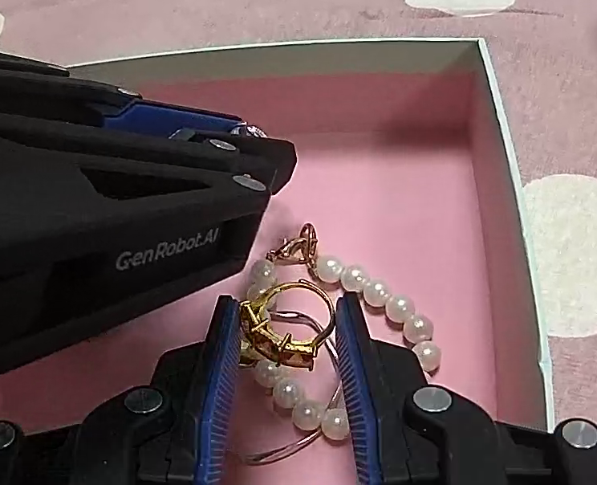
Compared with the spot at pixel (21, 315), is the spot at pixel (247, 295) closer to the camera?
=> no
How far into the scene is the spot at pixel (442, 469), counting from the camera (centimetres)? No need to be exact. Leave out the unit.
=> 7
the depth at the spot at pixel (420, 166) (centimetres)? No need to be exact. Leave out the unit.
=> 19
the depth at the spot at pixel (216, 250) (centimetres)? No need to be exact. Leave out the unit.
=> 9
